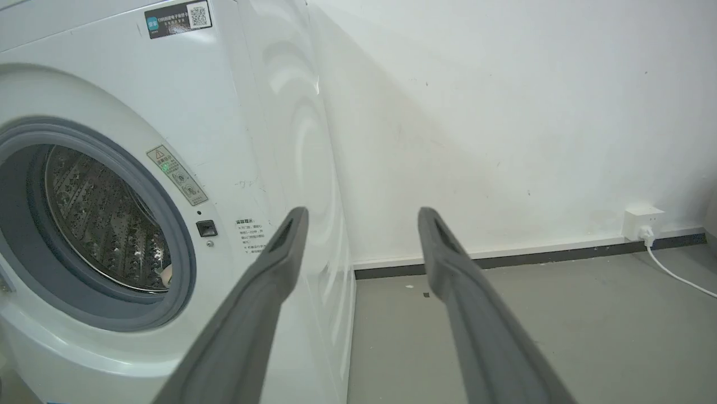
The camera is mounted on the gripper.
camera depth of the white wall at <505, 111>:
75.2 centimeters
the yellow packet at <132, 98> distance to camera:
yellow packet not visible
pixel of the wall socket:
<644, 219>
